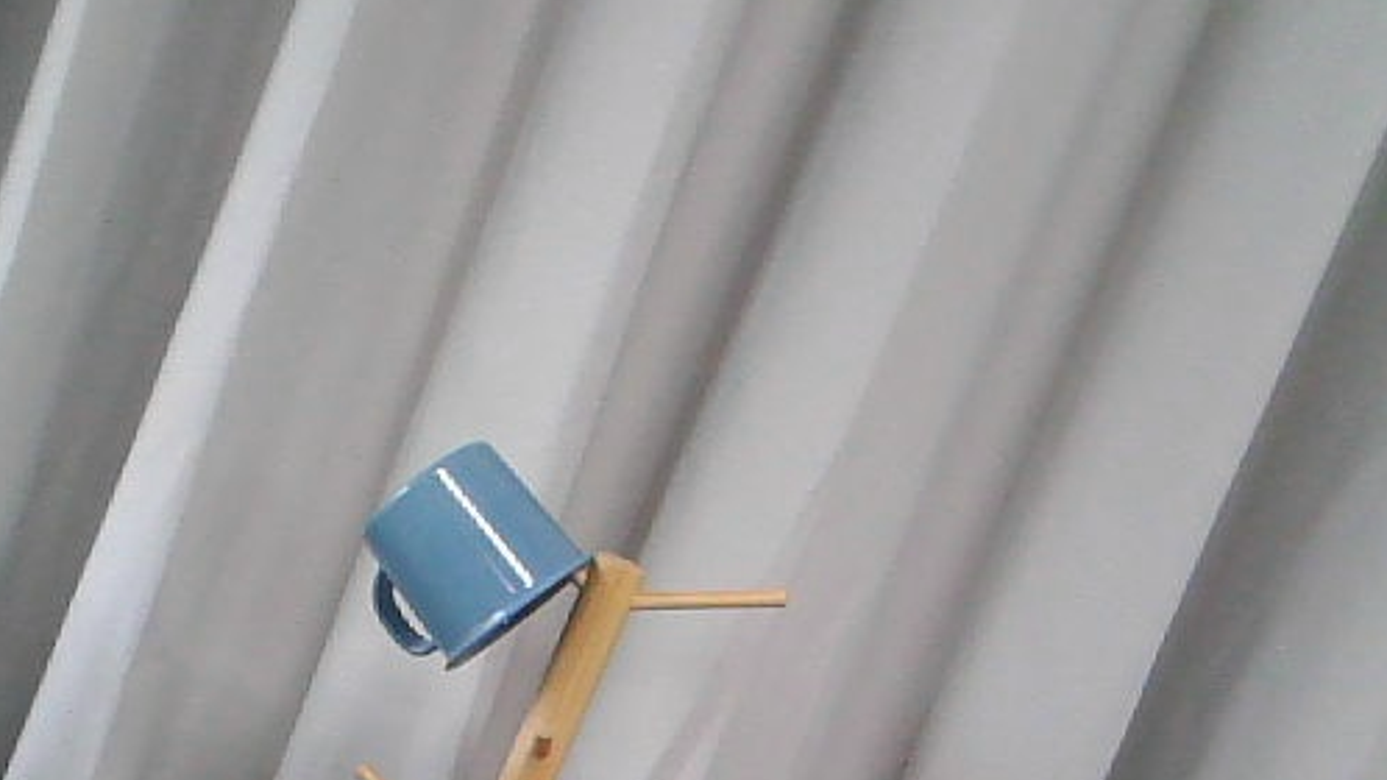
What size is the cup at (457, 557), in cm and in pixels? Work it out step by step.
Physical size ~ 6.8 cm
Endpoints: (401, 491), (513, 623)
Apparent size = sqrt((513 - 401)**2 + (623 - 491)**2) = 173 px
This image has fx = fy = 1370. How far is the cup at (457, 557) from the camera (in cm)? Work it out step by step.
Depth = focal length * physical size / apparent size = 1370 * 6.8 / 173 = 53.8 cm
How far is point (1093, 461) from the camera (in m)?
0.681
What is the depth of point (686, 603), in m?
0.557
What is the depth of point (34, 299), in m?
0.700
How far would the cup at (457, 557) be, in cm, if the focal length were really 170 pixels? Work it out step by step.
Depth = focal length * physical size / apparent size = 170 * 6.8 / 173 = 6.7 cm
